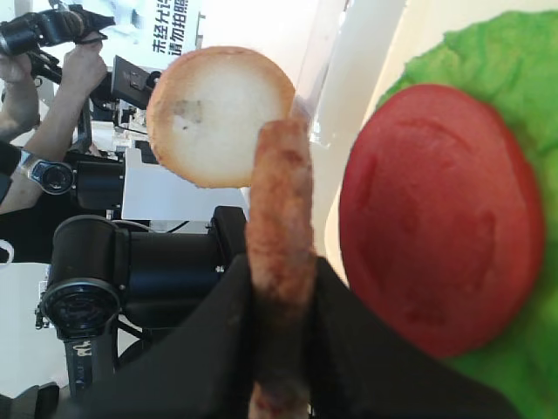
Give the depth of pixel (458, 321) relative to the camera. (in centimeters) 12
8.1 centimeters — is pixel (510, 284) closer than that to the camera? nope
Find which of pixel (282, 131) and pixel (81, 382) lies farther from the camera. pixel (81, 382)
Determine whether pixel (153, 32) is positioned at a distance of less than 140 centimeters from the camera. nope
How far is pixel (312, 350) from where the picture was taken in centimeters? 10
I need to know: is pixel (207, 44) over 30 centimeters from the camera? yep
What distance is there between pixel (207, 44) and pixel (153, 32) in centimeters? 232
